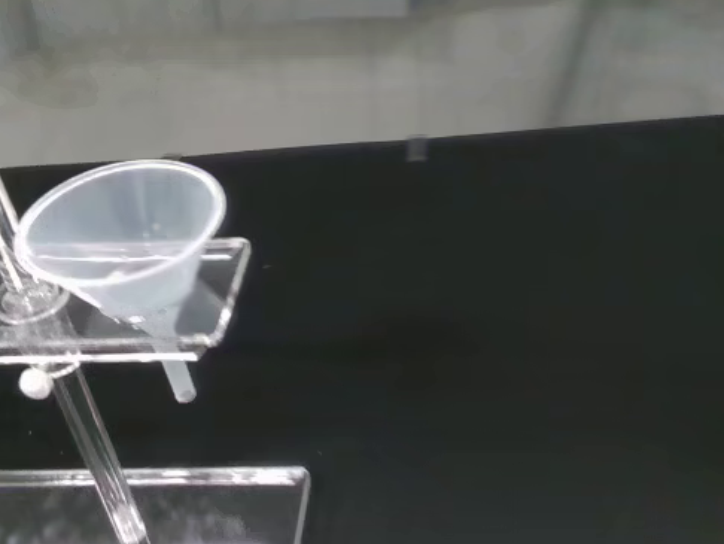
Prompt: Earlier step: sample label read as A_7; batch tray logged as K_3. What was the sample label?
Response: It was A_7

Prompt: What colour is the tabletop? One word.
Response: Black

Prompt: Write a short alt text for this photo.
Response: A translucent plastic funnel sits in a clear stand over a black surface.

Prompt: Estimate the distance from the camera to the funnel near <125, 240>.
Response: ~433 mm

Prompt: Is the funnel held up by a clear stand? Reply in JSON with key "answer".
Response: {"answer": "yes"}

